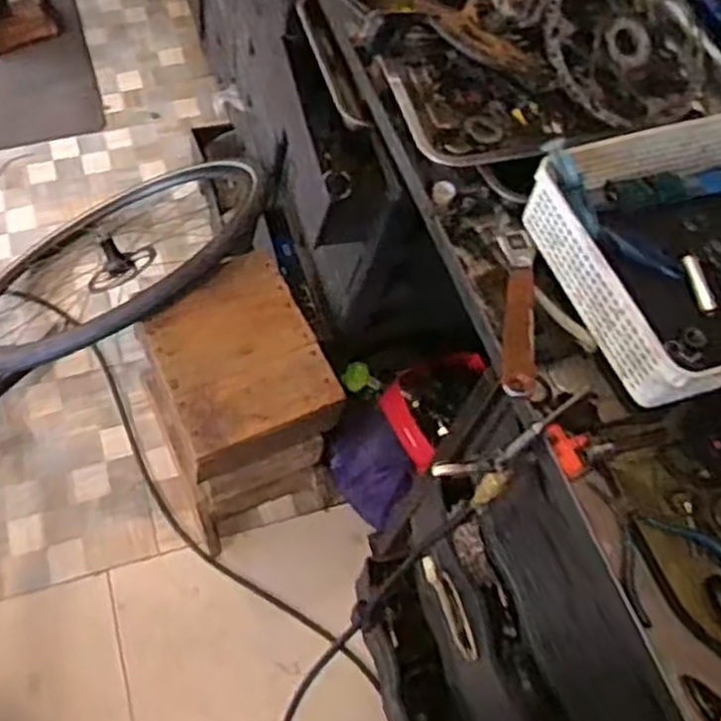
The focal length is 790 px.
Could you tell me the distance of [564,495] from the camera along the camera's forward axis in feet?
2.431

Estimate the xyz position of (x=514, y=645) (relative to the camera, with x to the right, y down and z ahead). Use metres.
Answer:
(0.168, 0.320, 1.017)

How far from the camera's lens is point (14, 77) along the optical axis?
1.902m

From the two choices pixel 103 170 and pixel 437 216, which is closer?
pixel 437 216

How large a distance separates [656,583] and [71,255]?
4.264ft

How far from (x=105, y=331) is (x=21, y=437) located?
0.408 m

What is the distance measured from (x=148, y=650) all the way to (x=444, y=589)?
652 mm

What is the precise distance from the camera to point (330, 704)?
1410 mm

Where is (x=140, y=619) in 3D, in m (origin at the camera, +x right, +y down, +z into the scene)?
(-0.393, 0.440, 1.426)

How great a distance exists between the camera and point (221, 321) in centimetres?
126.5

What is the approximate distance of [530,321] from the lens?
782 mm

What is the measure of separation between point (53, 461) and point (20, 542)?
15.4cm

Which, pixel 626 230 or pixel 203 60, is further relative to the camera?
pixel 203 60

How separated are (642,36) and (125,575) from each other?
118.8 cm

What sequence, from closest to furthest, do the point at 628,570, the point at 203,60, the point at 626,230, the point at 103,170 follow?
the point at 628,570, the point at 626,230, the point at 103,170, the point at 203,60

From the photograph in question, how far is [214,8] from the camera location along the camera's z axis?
1.810 meters

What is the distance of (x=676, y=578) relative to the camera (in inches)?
28.38

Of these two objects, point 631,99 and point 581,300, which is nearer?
point 581,300

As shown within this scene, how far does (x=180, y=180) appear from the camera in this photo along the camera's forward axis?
63.43 inches

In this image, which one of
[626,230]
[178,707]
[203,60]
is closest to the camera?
[626,230]

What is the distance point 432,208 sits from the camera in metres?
0.851

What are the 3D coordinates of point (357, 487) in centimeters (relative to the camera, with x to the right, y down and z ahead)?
(-1.6, 21.4, 147.1)

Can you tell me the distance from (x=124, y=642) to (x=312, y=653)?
322 millimetres
